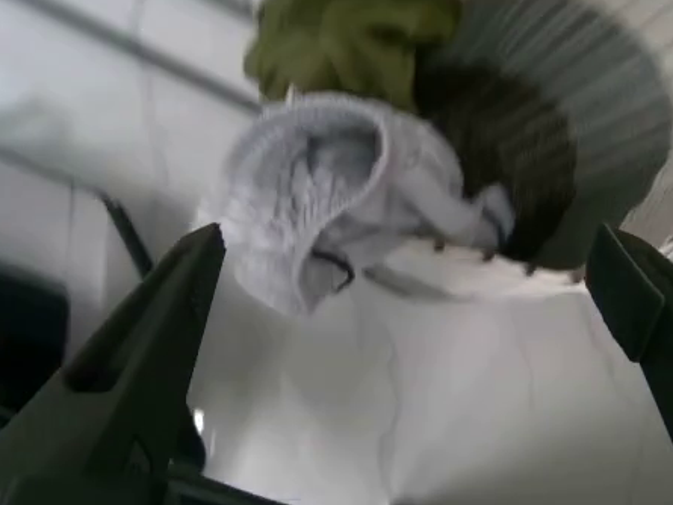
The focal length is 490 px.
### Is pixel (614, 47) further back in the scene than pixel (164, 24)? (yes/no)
No

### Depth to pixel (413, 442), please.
761 millimetres

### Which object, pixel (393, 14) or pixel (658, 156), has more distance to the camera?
Pixel (658, 156)

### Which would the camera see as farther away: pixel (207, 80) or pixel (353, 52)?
Pixel (207, 80)

